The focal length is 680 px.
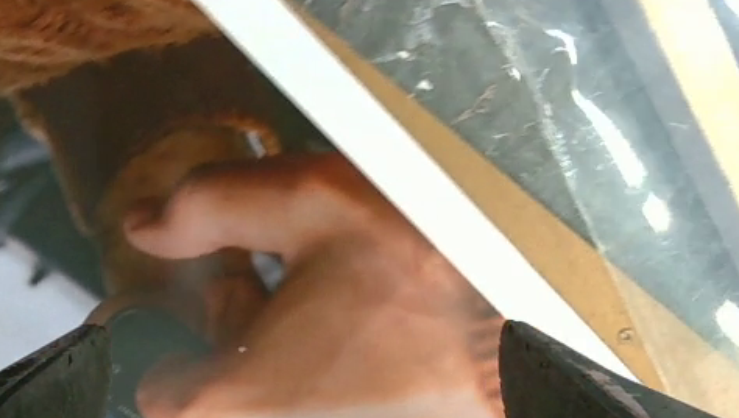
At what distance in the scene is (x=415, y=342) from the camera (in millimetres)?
210

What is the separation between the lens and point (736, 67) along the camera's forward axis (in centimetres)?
20.4

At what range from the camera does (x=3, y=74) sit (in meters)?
0.178

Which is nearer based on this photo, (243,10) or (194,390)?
(243,10)

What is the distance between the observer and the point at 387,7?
0.621ft

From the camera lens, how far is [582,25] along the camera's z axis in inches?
7.74

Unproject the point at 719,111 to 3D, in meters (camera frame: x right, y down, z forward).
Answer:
(0.101, -0.028, 0.207)

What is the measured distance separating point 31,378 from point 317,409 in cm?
12.2

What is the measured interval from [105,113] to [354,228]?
7.8 cm

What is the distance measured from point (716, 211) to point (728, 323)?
0.039m

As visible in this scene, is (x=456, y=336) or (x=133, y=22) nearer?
(x=133, y=22)

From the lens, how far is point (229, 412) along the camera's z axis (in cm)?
20.9

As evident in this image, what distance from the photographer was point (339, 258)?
0.201 m

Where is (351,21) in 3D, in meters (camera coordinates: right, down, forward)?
(-0.006, -0.051, 0.189)

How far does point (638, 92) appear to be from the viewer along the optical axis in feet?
0.666

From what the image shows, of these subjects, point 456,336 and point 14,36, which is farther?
point 456,336

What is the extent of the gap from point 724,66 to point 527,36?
0.058 m

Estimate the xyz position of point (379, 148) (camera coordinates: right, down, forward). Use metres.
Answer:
(0.002, -0.017, 0.194)

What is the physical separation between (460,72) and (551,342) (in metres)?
0.093

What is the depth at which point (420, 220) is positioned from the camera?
0.201 m
